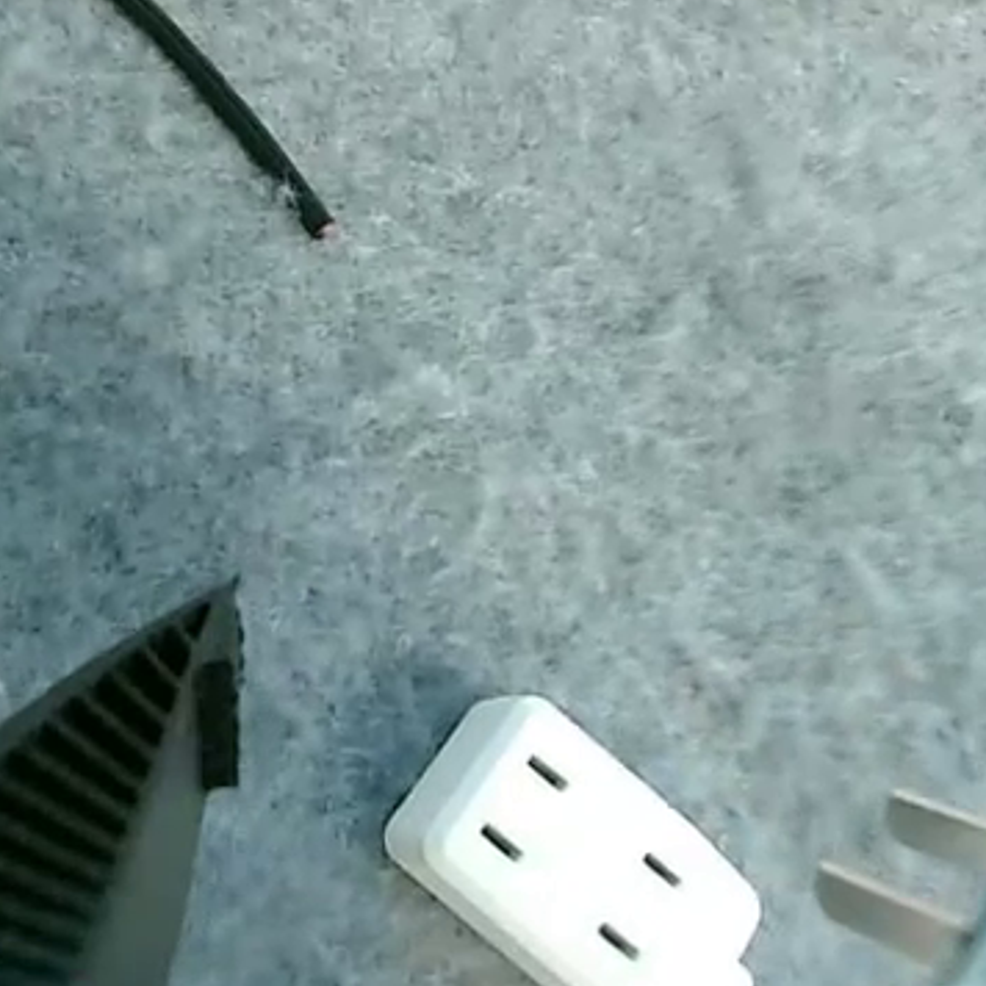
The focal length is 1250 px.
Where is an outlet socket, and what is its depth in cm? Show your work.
Location: (577, 873)
Edge pixels: (518, 964), (661, 799)
Size in the image = √((661 - 518)² + (964 - 799)²) = 218 px
Real size ≈ 2.3 cm
Depth = focal length · real size / size in the image = 1250 · 2.3 / 218 = 13.2 cm
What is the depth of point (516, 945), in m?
0.133
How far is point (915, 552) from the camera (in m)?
0.151
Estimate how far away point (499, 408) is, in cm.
16.0
